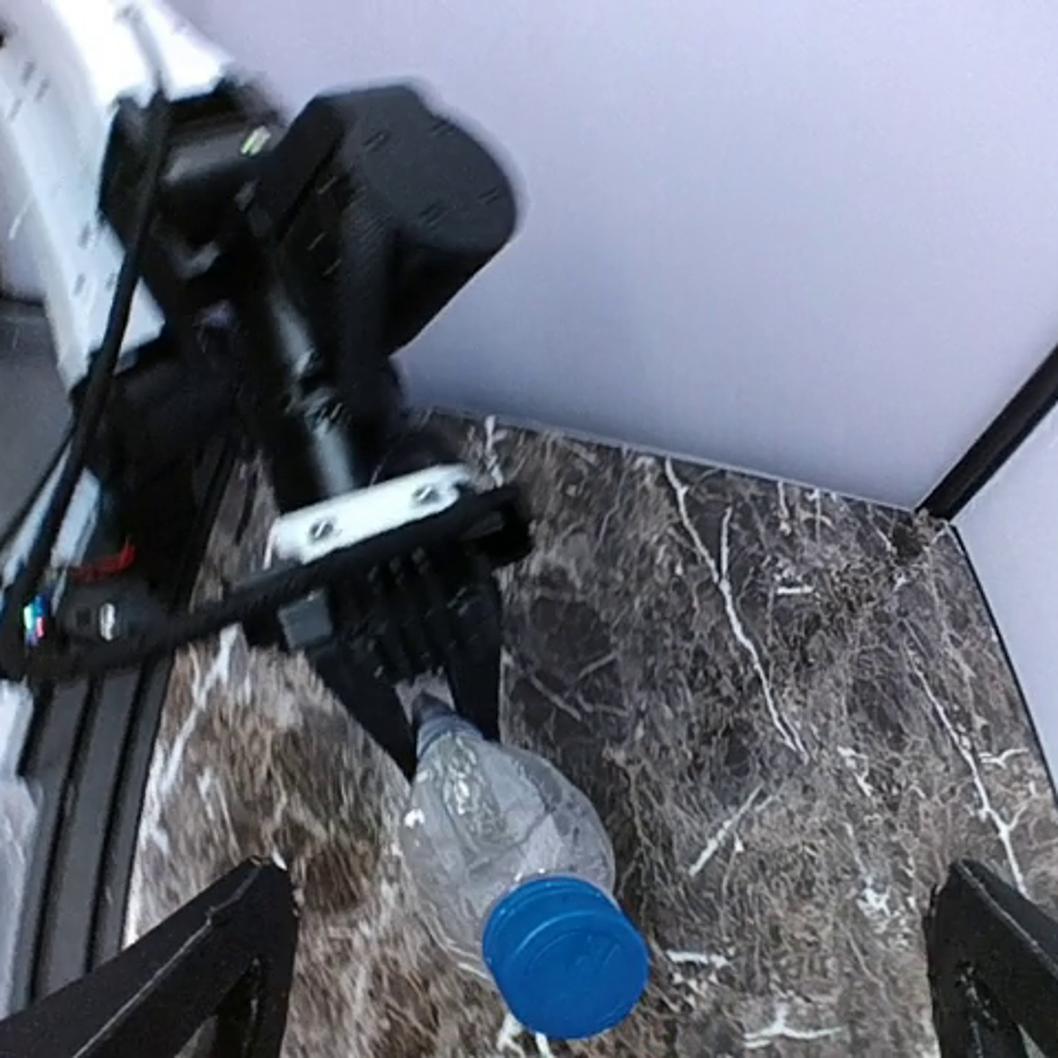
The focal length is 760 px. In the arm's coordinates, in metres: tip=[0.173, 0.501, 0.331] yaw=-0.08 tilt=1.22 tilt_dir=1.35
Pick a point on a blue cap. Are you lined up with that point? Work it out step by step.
Blue cap: at (567, 957)
Spot straight below the gripper: (527, 964)
Gap right in the picture ≈ 0.008 m
Gap up in the picture ≈ 0.003 m
Picture right, in the arm's axes = (cos(yaw), sin(yaw)) = (cos(-0.08), sin(-0.08)) = (0.997, -0.080)
Picture up, in the arm's axes = (-sin(yaw), cos(yaw)) = (0.080, 0.997)
Move = gap right × picture right + gap up × picture up = 0.008 × (0.997, -0.080) + 0.003 × (0.080, 0.997) = (0.008, 0.002) m
Target = tip + move = (0.173, 0.501) + (0.008, 0.002) = (0.181, 0.503) m
Distance to move = √(0.008² + 0.002²) = 0.008 m
Lined up (within 0.02 m)? 0.008 < 0.02, so yes
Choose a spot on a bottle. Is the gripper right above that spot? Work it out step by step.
Bottle: at (508, 854)
Spot straight below the gripper: (527, 964)
Gap right in the picture ≈ 0.003 m
Gap up in the picture ≈ 0.035 m
Picture right, in the arm's axes = (cos(yaw), sin(yaw)) = (cos(-0.08), sin(-0.08)) = (0.997, -0.080)
Picture up, in the arm's axes = (-sin(yaw), cos(yaw)) = (0.080, 0.997)
Move = gap right × picture right + gap up × picture up = 0.003 × (0.997, -0.080) + 0.035 × (0.080, 0.997) = (0.006, 0.035) m
Target = tip + move = (0.173, 0.501) + (0.006, 0.035) = (0.179, 0.536) m
Distance to move = √(0.006² + 0.035²) = 0.036 m
Lined up (within 0.02 m)? 0.036 ≥ 0.02, so no
